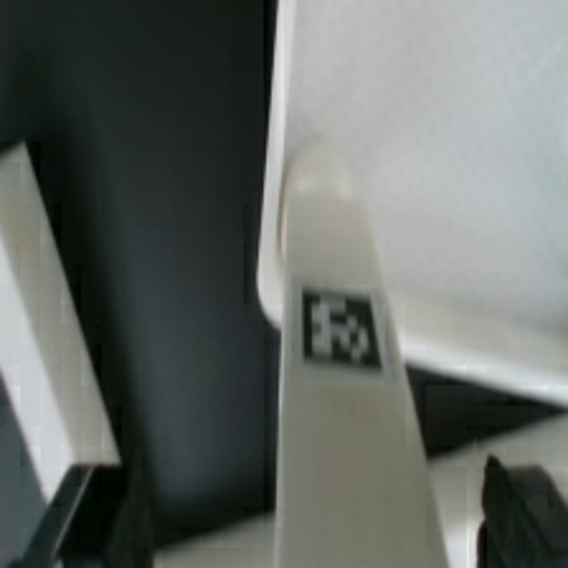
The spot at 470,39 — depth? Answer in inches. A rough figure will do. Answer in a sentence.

Its depth is about 7 in.

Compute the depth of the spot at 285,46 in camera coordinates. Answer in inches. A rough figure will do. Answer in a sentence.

I'd estimate 6 in.

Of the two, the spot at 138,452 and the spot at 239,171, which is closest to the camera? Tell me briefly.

the spot at 239,171

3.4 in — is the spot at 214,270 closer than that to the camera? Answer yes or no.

no

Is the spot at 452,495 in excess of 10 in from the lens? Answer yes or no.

no

